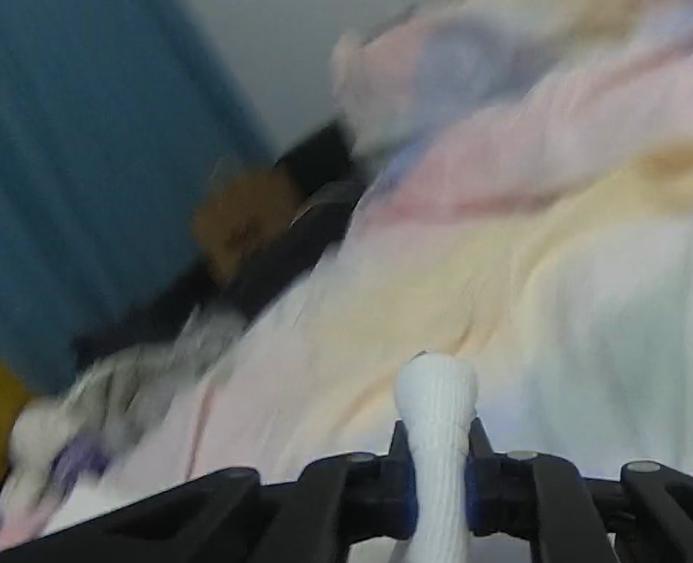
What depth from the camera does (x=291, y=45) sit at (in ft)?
5.030

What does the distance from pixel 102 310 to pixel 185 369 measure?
564mm

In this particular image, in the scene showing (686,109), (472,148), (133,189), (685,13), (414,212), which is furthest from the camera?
(133,189)

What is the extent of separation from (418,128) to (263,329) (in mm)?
392

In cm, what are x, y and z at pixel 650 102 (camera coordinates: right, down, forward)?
(23.8, -14.8, 38.6)

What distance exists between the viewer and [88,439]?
0.900 meters

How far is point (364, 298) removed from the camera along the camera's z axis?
517 millimetres

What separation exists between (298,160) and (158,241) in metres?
0.480

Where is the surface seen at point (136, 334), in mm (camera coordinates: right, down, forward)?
(-503, 120, 1263)

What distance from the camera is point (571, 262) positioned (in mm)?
321

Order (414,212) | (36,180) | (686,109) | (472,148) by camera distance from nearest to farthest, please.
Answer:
(686,109)
(472,148)
(414,212)
(36,180)

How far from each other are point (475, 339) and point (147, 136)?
1.512 metres

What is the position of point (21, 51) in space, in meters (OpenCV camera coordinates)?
(-0.996, -0.678, 1.369)

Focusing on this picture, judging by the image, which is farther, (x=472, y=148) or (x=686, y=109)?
(x=472, y=148)

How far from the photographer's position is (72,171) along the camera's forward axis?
1.451 metres

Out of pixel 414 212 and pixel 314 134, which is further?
pixel 314 134

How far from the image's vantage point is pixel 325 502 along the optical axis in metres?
0.080

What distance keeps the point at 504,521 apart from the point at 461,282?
33.6cm

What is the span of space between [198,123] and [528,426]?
166.0 centimetres

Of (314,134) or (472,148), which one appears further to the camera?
(314,134)

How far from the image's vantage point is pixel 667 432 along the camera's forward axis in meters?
0.204

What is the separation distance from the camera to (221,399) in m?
0.496

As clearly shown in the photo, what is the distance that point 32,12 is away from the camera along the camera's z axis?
1.390 meters
